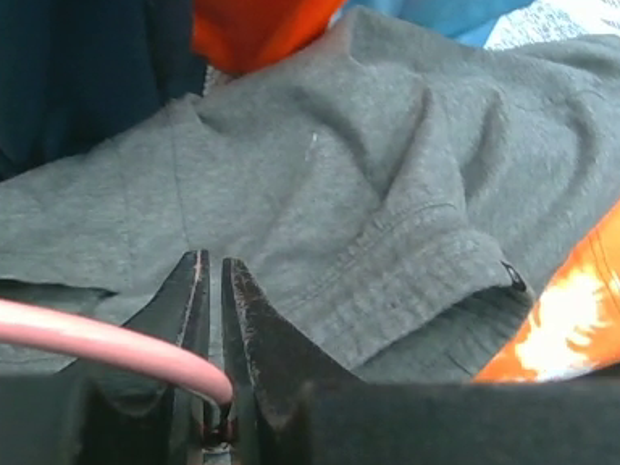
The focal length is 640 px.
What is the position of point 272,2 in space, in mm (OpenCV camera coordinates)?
(-19, -115, 310)

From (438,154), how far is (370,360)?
4.11 inches

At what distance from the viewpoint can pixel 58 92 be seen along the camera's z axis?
0.231m

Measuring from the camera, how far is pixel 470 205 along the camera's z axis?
0.358 m

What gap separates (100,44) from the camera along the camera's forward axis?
0.203 meters

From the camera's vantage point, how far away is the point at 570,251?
38.0 centimetres

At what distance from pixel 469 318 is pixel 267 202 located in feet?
0.377

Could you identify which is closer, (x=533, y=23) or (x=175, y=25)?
(x=175, y=25)

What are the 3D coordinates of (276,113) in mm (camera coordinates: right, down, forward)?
(-18, -63, 334)

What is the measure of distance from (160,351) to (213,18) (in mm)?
314

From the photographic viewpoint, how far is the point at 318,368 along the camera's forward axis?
0.276ft

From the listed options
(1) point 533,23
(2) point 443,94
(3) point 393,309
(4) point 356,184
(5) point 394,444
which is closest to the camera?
(5) point 394,444

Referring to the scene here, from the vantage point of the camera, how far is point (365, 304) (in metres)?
0.282

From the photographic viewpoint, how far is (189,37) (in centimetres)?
26.3

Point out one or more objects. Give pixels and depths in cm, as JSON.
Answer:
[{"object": "grey shorts", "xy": [364, 173], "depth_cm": 32.5}]

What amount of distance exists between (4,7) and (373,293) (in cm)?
18.5

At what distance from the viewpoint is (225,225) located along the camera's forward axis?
1.079 ft

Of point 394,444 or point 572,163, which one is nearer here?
point 394,444
